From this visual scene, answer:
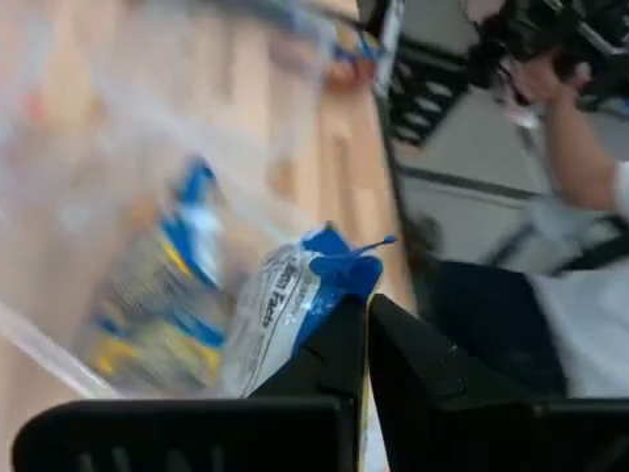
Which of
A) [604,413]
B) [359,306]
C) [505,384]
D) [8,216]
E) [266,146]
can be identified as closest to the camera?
[604,413]

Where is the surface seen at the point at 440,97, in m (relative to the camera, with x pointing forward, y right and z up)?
(0.984, 0.296, 0.323)

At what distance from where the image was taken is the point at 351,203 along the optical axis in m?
0.597

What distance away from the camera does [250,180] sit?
1.845ft

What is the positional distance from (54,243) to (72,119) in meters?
0.177

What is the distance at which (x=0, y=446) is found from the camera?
0.331 meters

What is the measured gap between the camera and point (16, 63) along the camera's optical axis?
543mm

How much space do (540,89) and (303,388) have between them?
2.264 ft

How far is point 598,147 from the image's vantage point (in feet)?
2.124

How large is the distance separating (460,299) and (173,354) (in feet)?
1.375

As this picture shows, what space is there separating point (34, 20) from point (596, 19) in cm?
76.2

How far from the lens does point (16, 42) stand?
56.2cm

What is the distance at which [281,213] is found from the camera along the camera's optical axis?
546 millimetres

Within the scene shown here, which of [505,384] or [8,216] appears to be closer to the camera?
[505,384]

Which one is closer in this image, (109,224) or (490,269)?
(109,224)

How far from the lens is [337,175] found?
0.621 metres

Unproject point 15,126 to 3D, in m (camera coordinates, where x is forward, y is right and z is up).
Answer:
(0.492, -0.344, 0.126)

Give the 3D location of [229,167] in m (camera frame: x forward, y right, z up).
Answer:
(0.563, -0.111, 0.091)

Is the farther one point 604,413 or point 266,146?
point 266,146

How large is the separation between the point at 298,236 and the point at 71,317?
25.9cm

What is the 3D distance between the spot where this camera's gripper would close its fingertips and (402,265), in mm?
461

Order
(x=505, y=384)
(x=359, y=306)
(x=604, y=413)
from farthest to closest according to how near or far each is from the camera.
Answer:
(x=359, y=306)
(x=505, y=384)
(x=604, y=413)

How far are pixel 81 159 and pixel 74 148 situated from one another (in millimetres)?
18

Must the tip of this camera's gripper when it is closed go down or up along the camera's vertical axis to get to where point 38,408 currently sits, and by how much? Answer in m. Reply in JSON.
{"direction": "down", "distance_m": 0.123}

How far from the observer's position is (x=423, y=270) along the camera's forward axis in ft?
1.806

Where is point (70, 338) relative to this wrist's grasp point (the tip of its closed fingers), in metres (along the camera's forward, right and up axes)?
(0.280, -0.236, -0.074)

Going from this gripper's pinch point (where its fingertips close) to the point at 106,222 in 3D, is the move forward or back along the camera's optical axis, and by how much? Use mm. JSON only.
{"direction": "forward", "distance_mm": 354}
